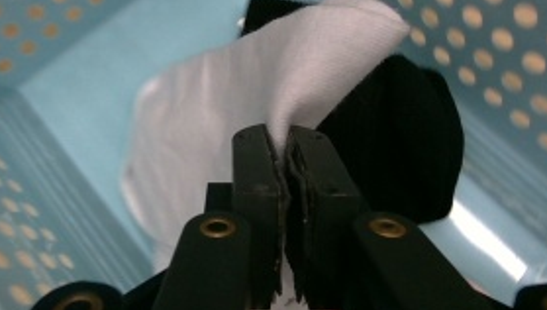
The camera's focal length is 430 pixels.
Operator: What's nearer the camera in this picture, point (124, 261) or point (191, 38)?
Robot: Point (124, 261).
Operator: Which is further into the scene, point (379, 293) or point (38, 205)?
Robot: Point (38, 205).
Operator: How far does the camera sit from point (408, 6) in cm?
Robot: 20.3 cm.
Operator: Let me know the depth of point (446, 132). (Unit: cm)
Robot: 19.2 cm.
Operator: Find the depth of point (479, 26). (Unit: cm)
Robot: 18.2 cm.
